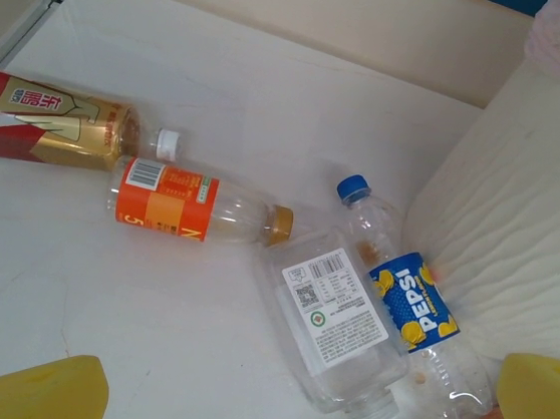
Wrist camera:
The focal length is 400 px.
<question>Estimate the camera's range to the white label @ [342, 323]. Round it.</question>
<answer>The white label @ [342, 323] sits about 32 cm away.</answer>
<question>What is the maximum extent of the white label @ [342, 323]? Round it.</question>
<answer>around 8 cm</answer>
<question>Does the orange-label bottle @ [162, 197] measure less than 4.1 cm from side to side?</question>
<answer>no</answer>
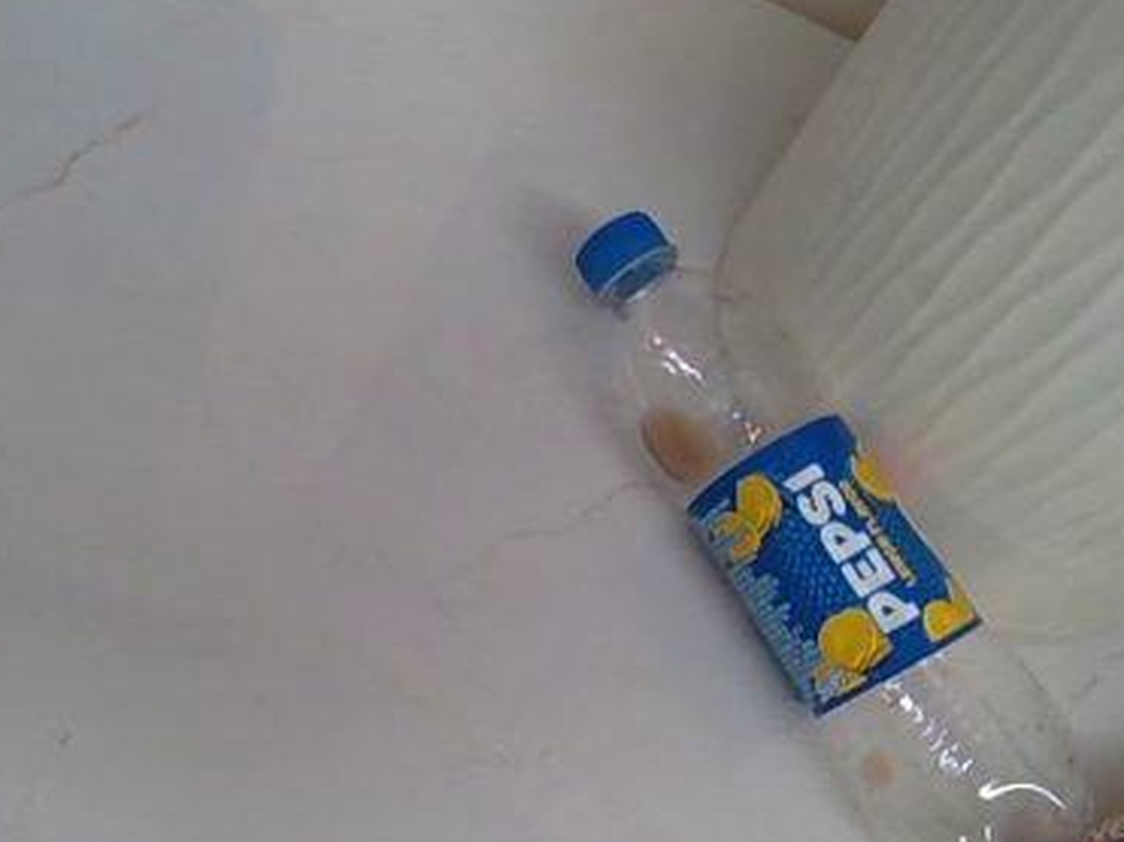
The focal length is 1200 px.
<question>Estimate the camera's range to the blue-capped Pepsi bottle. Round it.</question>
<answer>The blue-capped Pepsi bottle sits about 33 cm away.</answer>
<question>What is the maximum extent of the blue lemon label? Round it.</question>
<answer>around 7 cm</answer>
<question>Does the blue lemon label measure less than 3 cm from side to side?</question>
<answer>no</answer>
